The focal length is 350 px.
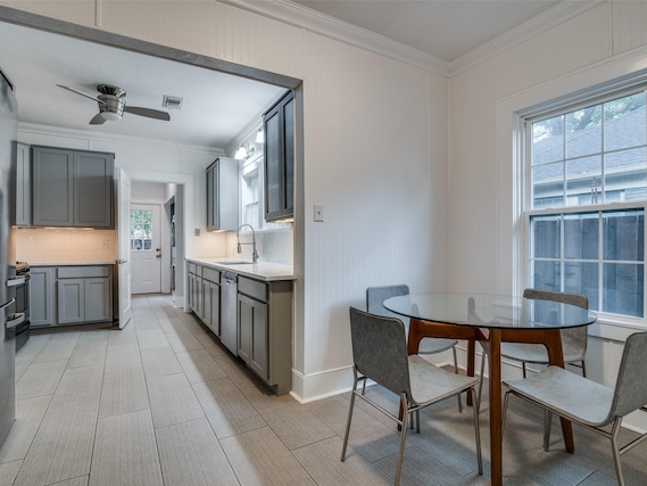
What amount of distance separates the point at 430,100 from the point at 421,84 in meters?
0.16

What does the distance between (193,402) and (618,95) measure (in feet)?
11.7

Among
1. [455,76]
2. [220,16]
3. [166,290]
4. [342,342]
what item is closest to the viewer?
[220,16]

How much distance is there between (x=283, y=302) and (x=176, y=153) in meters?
4.04

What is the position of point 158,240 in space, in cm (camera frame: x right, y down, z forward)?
(-376, -5, 795)

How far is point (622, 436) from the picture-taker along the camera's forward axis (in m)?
2.05

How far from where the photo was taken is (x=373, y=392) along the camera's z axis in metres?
2.66

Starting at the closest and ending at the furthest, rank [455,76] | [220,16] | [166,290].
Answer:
[220,16]
[455,76]
[166,290]

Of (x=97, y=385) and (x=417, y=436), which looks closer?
(x=417, y=436)

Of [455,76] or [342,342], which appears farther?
[455,76]

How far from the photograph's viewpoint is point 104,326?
4696 millimetres

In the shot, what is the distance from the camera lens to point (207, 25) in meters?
2.15

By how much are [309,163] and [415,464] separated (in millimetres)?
1971

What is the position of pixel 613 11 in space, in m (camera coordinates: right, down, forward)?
(1.81, -1.44, 2.15)

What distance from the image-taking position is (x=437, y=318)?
1.71m

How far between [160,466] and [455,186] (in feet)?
9.93

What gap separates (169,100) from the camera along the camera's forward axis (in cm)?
382

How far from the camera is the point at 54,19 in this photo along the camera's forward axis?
1.79 m

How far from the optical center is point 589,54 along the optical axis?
2.27m

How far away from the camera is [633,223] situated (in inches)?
85.7

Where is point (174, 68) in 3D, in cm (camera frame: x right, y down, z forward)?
(-134, -157, 313)

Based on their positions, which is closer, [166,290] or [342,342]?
[342,342]

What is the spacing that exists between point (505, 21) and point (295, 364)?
2996 millimetres
